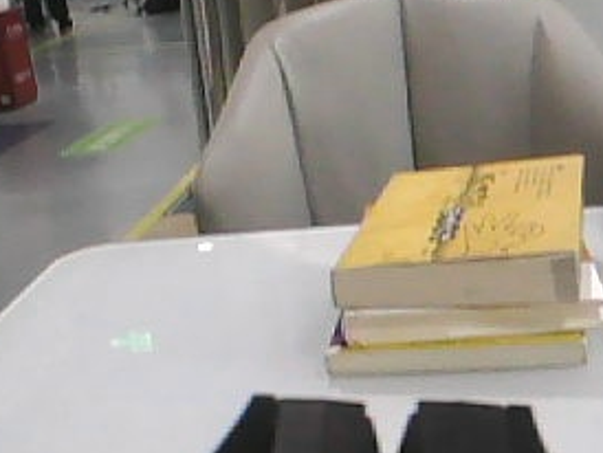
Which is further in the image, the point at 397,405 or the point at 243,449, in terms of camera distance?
the point at 397,405

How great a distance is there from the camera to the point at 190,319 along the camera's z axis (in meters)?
0.766

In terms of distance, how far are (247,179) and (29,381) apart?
45.6cm

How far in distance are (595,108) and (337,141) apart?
0.920 feet

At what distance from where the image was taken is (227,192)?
3.592 feet

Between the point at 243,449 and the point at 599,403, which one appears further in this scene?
the point at 599,403

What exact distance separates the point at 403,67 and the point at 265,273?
0.444m

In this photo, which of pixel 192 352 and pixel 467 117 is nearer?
pixel 192 352

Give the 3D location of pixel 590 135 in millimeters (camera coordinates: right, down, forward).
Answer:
(298, -94, 1094)

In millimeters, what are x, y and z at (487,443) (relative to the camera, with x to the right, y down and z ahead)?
(18, 21, 102)

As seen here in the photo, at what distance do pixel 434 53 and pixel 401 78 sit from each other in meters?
0.046

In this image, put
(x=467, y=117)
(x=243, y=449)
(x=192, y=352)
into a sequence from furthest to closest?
(x=467, y=117) → (x=192, y=352) → (x=243, y=449)

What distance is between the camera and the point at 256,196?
3.682 ft

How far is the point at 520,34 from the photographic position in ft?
3.796

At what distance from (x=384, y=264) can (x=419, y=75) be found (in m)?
0.602

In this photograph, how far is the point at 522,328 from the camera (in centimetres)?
62.3

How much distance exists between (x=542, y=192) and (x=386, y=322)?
162 mm

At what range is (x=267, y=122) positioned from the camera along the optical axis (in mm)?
1157

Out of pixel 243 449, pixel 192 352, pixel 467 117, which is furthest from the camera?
pixel 467 117

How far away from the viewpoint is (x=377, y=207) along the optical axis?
0.748 meters

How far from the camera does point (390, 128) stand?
1.200m

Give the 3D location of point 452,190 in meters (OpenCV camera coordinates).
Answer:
(0.107, -0.026, 0.760)

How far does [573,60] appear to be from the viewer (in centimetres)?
112.8
